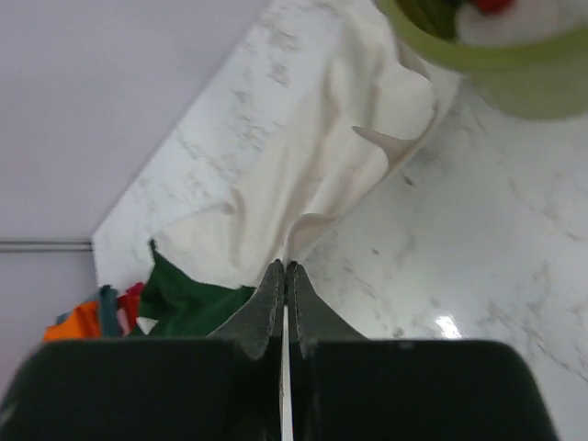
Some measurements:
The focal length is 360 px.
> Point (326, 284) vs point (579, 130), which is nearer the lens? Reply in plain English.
Point (579, 130), it seems.
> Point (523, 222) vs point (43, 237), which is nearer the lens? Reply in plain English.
Point (523, 222), it seems.
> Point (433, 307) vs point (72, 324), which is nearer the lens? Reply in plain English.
Point (433, 307), it seems.
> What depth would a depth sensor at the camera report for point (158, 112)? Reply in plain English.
About 639 millimeters.
